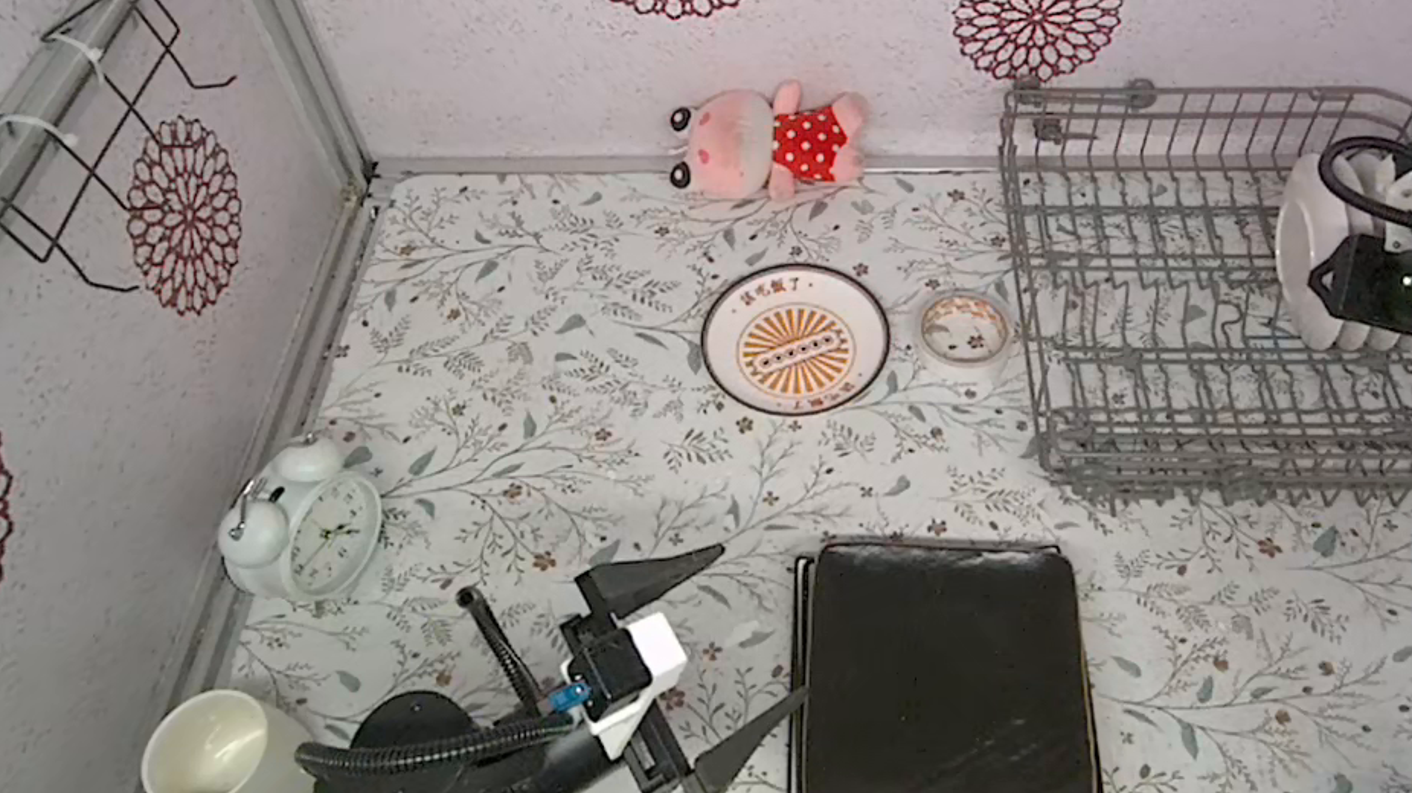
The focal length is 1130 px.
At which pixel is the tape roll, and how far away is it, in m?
(961, 327), 1.099 m
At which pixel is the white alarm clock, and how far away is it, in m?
(311, 528), 0.871 m
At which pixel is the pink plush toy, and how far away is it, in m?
(731, 145), 1.162 m
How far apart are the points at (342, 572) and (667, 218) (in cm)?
46.1
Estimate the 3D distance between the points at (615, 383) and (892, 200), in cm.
35.6
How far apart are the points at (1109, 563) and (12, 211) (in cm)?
82.7
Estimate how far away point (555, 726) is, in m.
0.600
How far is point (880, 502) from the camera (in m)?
0.979
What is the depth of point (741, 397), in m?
1.028
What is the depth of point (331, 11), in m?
1.119
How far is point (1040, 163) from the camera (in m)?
1.237
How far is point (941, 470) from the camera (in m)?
1.004
